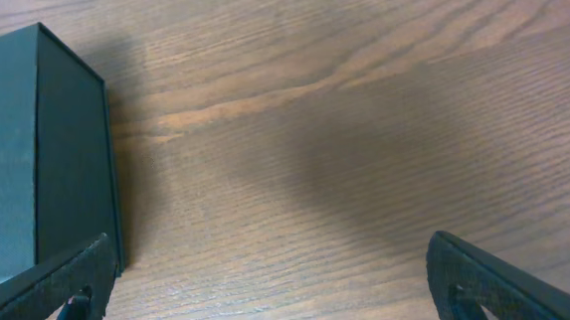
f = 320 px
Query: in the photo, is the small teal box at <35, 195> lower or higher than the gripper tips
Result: higher
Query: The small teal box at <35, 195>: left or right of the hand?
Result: left
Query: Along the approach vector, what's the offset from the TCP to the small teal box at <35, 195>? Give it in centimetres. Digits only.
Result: 8.1
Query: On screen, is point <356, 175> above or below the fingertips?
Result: above
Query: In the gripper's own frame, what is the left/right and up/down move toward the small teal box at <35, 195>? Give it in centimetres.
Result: left by 13.2, down by 3.4
